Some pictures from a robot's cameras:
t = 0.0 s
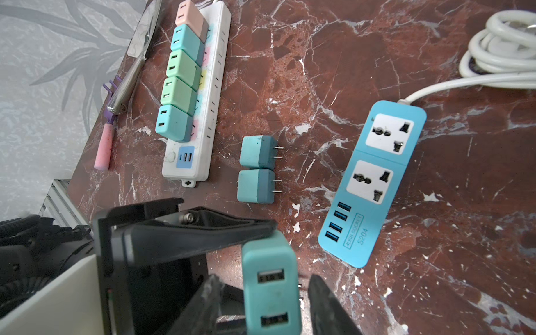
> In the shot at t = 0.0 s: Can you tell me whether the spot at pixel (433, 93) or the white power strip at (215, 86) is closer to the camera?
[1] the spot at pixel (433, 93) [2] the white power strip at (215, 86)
[1] the spot at pixel (433, 93)
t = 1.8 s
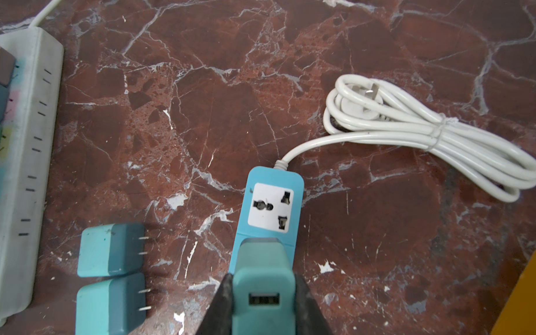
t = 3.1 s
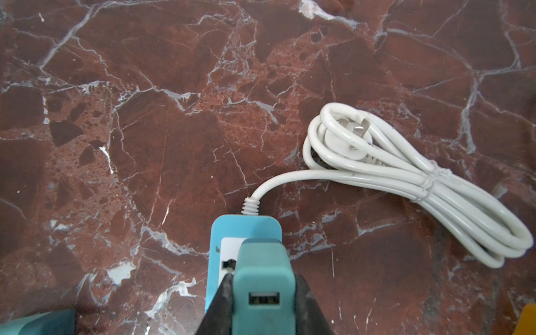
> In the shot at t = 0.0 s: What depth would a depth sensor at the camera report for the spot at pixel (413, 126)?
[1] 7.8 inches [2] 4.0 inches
[1] 7.8 inches
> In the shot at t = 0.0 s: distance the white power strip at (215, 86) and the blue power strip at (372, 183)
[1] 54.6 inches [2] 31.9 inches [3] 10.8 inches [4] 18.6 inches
[3] 10.8 inches
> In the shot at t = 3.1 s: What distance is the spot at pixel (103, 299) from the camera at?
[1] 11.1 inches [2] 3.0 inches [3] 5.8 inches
[3] 5.8 inches
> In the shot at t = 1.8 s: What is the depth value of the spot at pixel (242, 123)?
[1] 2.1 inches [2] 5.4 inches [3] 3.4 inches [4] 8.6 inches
[4] 8.6 inches
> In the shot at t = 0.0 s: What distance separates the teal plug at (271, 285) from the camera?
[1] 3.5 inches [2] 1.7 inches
[1] 3.5 inches
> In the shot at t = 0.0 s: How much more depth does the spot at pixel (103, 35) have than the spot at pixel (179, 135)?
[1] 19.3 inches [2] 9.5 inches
[2] 9.5 inches
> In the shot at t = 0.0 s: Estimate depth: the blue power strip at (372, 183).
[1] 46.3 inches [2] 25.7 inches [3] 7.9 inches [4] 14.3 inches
[3] 7.9 inches
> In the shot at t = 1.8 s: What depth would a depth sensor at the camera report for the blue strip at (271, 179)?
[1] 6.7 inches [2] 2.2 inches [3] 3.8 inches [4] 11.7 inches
[1] 6.7 inches
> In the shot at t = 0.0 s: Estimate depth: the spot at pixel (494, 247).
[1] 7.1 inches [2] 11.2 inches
[1] 7.1 inches
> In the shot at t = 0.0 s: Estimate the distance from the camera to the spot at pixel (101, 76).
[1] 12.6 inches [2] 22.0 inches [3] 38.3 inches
[2] 22.0 inches
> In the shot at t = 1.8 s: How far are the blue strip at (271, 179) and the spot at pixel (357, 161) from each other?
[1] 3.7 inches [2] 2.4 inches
[1] 3.7 inches
